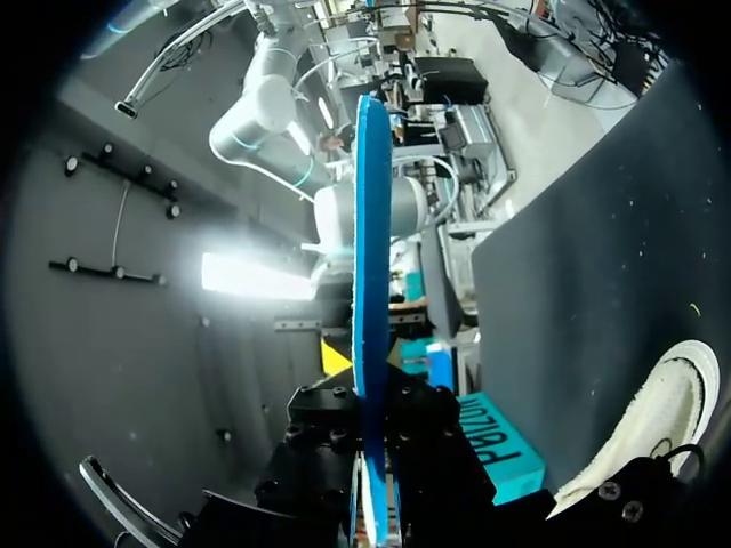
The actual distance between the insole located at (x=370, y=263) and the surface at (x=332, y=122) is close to 5.404 metres.
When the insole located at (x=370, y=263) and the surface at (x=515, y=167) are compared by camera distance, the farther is the surface at (x=515, y=167).
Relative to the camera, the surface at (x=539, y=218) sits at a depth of 0.273 metres.
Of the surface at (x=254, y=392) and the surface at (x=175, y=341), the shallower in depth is the surface at (x=175, y=341).
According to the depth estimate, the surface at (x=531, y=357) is 0.325 metres from the camera.
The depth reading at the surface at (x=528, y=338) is 0.341 metres.
